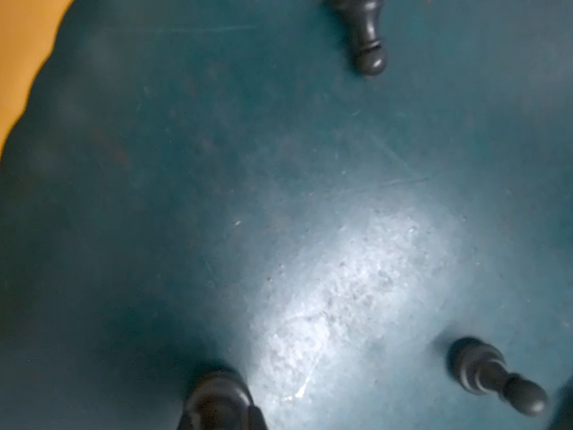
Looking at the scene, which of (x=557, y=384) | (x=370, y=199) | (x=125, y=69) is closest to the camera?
(x=125, y=69)

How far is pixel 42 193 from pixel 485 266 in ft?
0.444

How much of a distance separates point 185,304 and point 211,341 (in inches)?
0.53

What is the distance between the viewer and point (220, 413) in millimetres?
91

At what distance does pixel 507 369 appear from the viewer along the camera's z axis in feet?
0.436

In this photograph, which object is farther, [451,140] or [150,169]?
[451,140]

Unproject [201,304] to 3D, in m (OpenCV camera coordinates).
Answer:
(-0.026, 0.025, 0.103)

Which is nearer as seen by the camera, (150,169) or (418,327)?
(150,169)

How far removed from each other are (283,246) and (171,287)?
35 millimetres

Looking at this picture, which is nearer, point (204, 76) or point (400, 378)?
point (204, 76)

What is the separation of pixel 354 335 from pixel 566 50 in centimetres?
10.2

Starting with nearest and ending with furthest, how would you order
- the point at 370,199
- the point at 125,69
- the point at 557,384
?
the point at 125,69
the point at 370,199
the point at 557,384

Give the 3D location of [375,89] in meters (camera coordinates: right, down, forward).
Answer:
(0.024, -0.034, 0.113)

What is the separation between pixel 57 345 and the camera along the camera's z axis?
9.3 cm

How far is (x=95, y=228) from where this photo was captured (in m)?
0.093

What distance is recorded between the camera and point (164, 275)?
0.100m

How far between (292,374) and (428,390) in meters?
0.046

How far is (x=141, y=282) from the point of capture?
3.86 inches

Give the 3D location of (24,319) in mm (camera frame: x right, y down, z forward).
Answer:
(-75, 28, 90)

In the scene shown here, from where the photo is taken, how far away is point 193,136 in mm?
99

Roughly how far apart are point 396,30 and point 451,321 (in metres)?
0.085

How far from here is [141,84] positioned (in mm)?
94

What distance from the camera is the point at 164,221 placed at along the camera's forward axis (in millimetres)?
99
